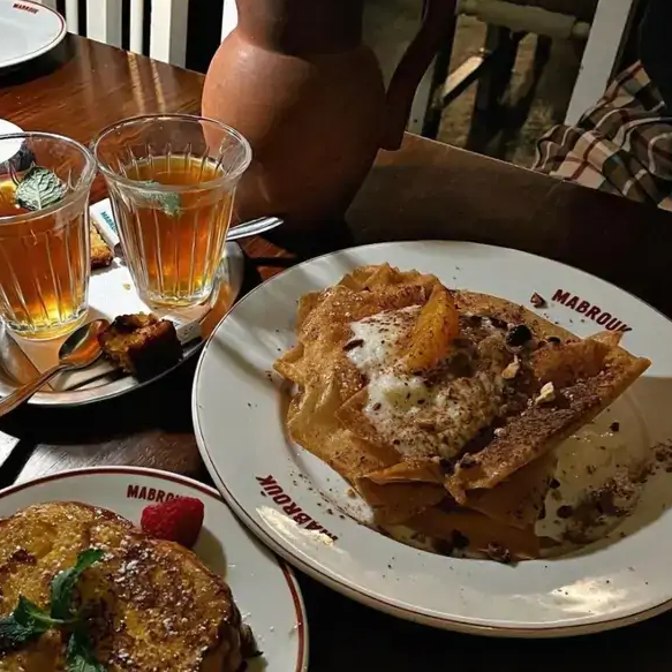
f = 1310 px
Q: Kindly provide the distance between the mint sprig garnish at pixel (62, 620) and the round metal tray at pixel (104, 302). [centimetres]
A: 24.6
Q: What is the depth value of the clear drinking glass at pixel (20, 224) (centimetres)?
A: 64.0
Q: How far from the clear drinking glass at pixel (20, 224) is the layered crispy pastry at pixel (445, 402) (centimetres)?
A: 22.3
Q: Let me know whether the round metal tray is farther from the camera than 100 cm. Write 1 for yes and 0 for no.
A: 0
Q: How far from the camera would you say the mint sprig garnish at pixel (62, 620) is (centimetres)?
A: 50.5
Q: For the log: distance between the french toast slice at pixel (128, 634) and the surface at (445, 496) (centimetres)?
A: 16.4
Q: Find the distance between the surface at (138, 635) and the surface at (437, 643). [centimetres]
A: 12.7
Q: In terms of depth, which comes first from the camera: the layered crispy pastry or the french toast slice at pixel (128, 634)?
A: french toast slice
